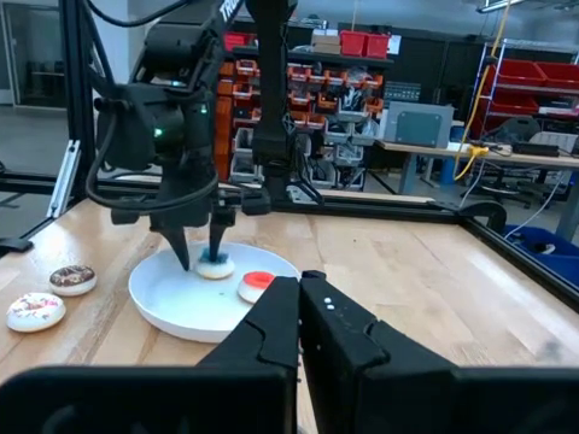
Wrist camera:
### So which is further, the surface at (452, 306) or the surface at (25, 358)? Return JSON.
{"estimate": "surface at (452, 306)"}

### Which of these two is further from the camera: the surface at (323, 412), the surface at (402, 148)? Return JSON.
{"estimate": "surface at (402, 148)"}

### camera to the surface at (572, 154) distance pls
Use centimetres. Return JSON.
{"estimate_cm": 236.6}

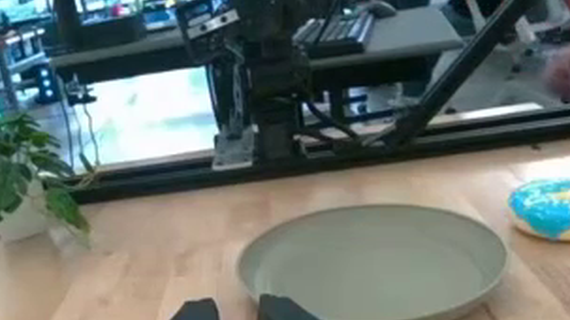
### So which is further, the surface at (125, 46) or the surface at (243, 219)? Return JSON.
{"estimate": "surface at (125, 46)"}

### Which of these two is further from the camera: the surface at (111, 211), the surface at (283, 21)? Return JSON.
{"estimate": "surface at (111, 211)"}

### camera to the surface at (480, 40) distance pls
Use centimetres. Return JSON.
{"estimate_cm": 72.0}

